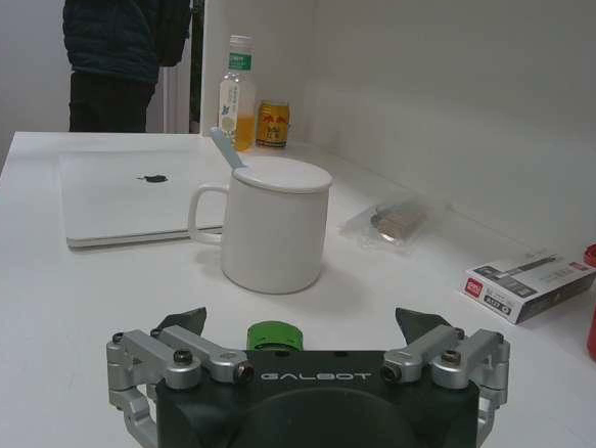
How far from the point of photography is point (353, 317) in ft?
1.051

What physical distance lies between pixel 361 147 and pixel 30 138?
1.928 feet

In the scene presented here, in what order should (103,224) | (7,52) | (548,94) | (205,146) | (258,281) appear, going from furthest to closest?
(7,52), (205,146), (548,94), (103,224), (258,281)

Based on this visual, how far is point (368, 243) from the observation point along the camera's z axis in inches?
17.62

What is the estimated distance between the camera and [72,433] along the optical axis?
0.192 m

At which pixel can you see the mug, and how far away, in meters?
[272,224], 0.311 meters

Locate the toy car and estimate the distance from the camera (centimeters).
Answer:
(274, 336), 25.3 centimeters

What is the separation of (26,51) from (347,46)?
200.5 centimetres

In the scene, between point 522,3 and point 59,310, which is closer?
point 59,310

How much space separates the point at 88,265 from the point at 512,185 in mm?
495

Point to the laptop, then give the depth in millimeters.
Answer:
(139, 192), 470 millimeters

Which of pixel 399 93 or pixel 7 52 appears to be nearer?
pixel 399 93

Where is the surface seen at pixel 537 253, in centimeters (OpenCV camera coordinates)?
(25.4, 3.1, 43.2)

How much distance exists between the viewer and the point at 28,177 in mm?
494

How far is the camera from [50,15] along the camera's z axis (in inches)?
76.67

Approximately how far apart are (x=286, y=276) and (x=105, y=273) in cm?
15.0

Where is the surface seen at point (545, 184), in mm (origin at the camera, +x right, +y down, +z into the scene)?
(293, -47, 483)

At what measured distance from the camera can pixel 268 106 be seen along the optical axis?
30.55 inches

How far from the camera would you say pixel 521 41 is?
0.492m

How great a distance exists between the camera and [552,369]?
295 millimetres
